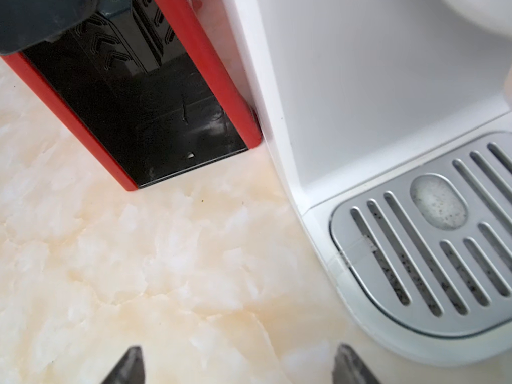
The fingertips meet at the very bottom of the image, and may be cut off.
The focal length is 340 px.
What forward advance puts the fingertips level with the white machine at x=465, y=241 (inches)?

2.5

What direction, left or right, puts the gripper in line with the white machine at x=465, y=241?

right

